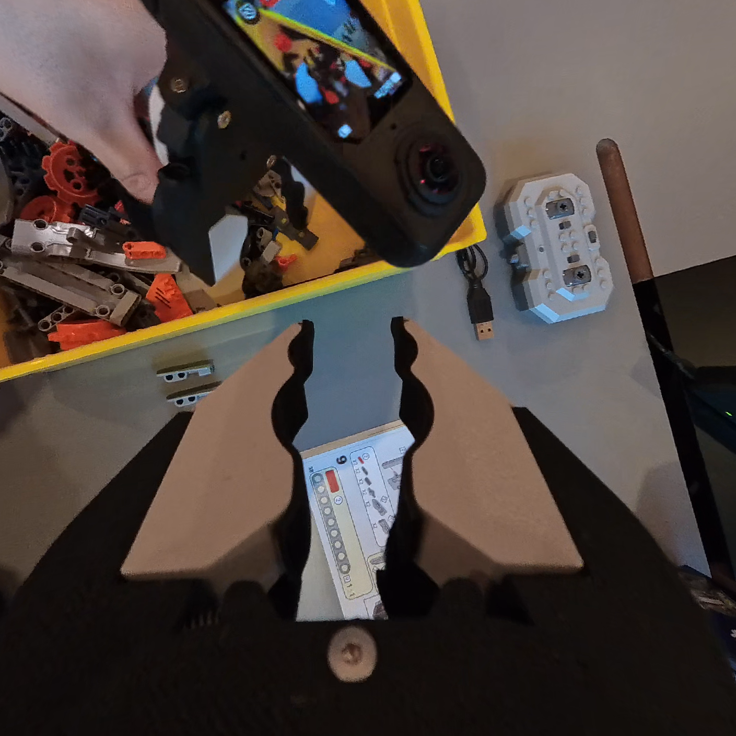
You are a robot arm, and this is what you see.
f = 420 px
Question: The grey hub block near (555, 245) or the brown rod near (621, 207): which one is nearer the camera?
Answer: The closer one is the grey hub block.

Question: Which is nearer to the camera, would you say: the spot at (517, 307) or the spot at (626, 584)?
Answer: It looks like the spot at (626, 584) is nearer.

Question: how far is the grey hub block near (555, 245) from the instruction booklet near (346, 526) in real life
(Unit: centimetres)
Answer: It's about 24.7 cm.

